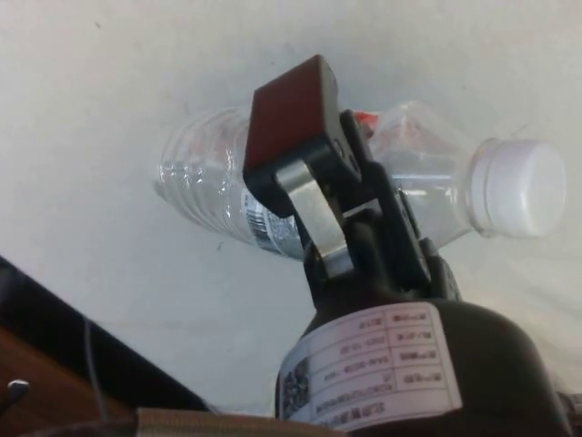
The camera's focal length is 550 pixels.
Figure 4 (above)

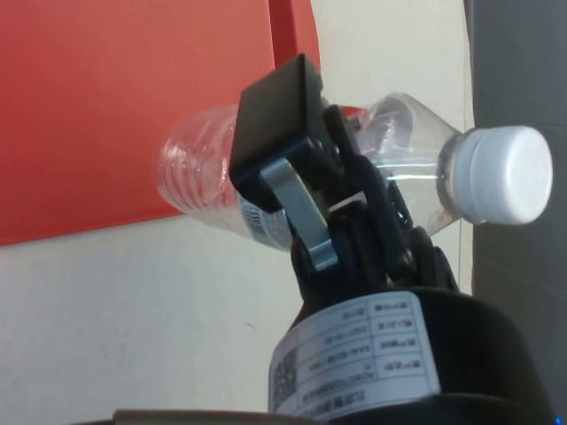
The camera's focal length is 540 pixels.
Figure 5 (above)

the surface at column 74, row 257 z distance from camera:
0.504 m
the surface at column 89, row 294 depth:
0.516 m
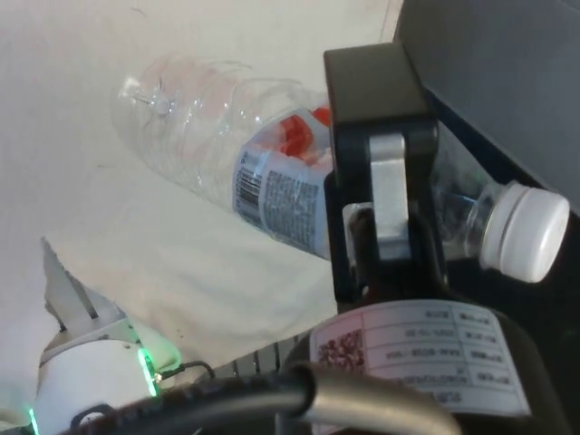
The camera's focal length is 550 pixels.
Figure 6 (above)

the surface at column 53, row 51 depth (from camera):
0.467 m
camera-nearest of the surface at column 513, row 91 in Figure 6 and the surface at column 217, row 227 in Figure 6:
the surface at column 217, row 227 in Figure 6
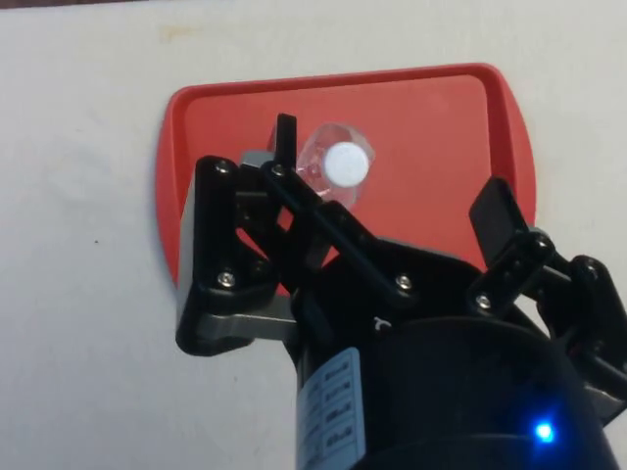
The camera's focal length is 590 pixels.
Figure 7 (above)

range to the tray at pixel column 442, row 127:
0.642 m
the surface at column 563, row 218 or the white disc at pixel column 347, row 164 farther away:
the surface at column 563, row 218
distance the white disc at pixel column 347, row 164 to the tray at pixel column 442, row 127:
0.263 m
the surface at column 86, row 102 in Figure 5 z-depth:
0.479 m
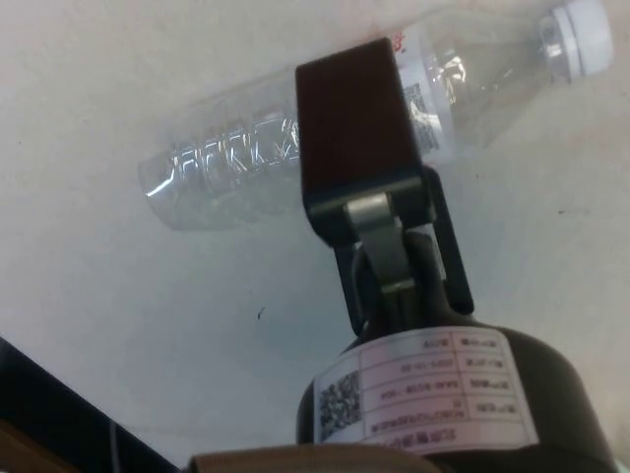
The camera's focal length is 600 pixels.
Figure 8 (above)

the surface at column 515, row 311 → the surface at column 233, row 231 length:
0.209 m
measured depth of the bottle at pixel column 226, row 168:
0.297 m
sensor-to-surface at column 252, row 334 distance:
0.481 m
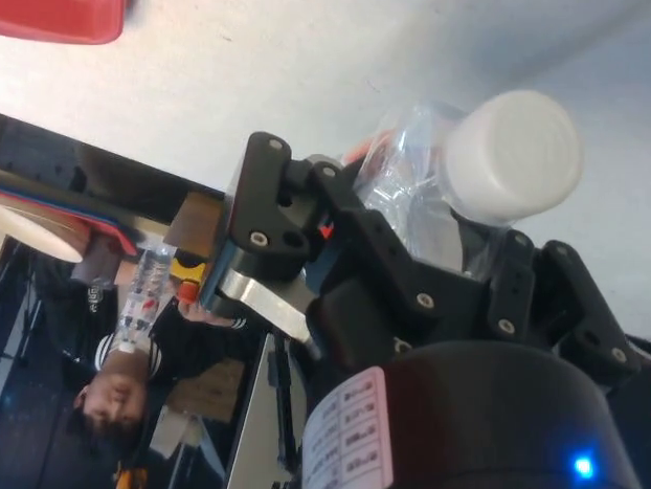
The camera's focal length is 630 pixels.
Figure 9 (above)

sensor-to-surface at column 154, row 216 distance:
1.259 m
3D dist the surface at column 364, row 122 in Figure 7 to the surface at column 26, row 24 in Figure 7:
0.353 m
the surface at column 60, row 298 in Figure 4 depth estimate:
0.659 m
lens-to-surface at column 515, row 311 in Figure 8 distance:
0.432 m
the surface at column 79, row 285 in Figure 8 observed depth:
0.458 m
